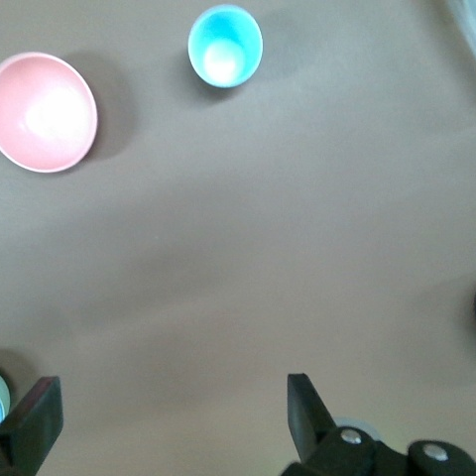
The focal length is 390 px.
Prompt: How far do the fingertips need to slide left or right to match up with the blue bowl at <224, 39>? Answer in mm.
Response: right: 41 millimetres

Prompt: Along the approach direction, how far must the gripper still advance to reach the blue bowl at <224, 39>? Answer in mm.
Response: 328 millimetres

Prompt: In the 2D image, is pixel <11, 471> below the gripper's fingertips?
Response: yes

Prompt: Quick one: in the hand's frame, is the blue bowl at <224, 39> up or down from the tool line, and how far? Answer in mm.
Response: up: 265 millimetres

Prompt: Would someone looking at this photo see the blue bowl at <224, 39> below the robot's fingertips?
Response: no

